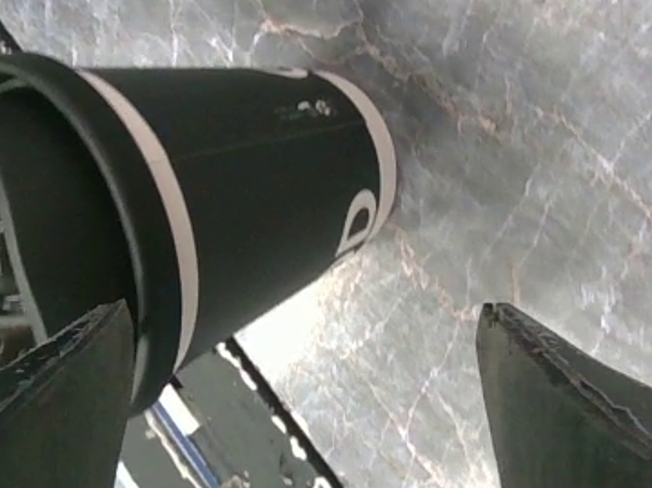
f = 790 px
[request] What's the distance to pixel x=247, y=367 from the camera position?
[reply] around 314 millimetres
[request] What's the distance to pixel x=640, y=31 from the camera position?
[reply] around 187 millimetres
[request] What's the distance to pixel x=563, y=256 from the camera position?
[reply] around 216 millimetres
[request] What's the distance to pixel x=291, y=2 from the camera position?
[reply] around 251 millimetres
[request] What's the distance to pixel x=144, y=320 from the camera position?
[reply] around 154 millimetres
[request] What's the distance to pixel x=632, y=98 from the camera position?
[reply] around 193 millimetres
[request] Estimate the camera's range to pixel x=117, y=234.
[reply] around 156 millimetres
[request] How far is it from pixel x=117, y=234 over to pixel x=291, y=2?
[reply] around 125 millimetres
